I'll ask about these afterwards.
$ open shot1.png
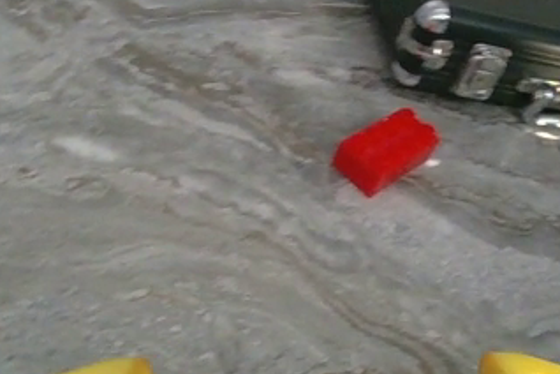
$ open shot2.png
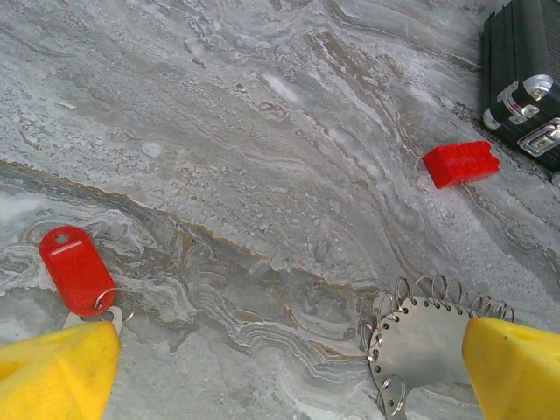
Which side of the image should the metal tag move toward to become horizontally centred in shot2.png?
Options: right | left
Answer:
right
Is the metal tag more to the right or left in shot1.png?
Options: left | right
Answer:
right
